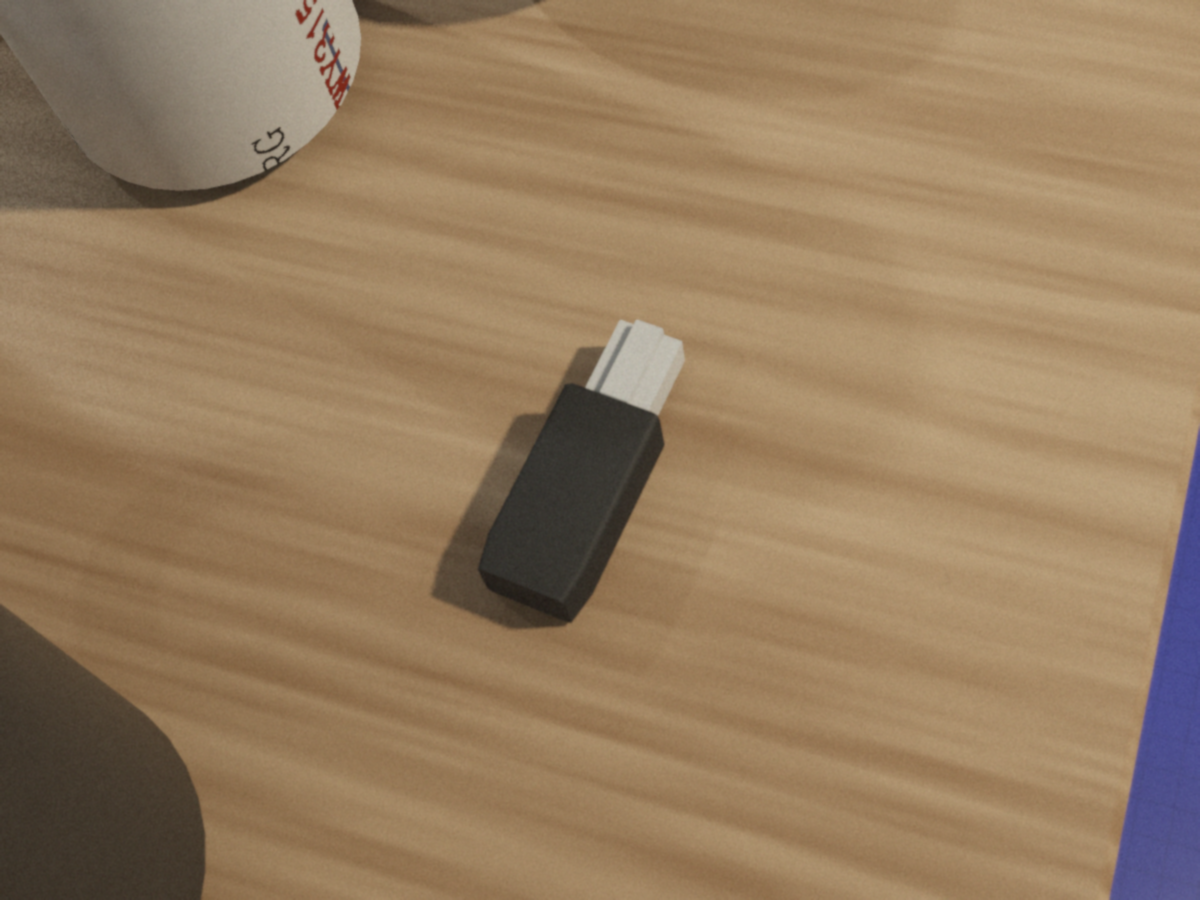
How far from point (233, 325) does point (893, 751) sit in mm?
140

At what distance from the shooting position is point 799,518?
0.890 feet

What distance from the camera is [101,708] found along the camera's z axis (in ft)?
0.764

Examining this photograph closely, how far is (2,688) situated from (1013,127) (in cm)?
19.8

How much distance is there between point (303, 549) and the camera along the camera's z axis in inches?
11.01

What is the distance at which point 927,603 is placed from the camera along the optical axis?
263 mm

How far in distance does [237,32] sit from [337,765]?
0.123m

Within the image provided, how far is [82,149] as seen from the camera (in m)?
0.311

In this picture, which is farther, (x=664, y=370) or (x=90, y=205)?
(x=90, y=205)

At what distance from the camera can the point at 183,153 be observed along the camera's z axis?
0.297 m

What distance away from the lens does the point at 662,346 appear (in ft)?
0.910

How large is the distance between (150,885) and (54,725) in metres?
0.039

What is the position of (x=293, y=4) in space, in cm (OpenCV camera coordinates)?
(-5.3, -7.7, 28.4)

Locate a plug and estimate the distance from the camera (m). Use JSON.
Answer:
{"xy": [583, 477], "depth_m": 0.266}

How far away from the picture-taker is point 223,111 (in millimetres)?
289

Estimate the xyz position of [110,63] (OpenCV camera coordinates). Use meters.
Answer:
(-0.081, -0.064, 0.274)

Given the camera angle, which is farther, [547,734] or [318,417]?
[318,417]

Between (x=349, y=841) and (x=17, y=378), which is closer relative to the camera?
(x=349, y=841)
